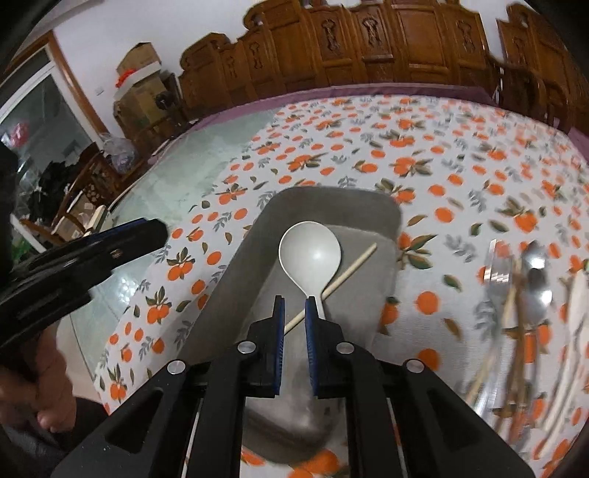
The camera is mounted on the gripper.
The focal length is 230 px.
distance camera to the chopstick seen at (353, 266) (cm): 19.9
distance from camera to the white spoon seen at (311, 253) (cm): 21.0
true distance the grey tray seen at (235, 279) to the white spoon seen at (311, 253) (cm): 7.3
